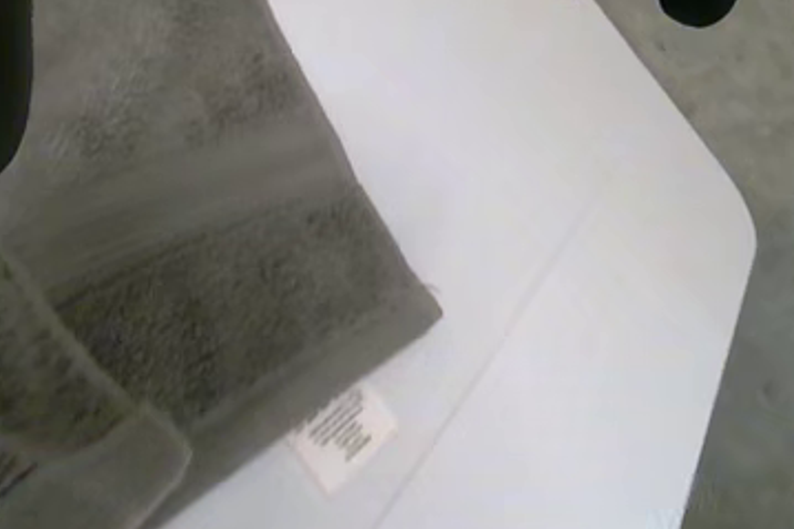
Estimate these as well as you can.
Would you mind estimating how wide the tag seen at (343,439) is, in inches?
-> 0.9 inches
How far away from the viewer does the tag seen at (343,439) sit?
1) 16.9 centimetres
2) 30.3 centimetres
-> 2
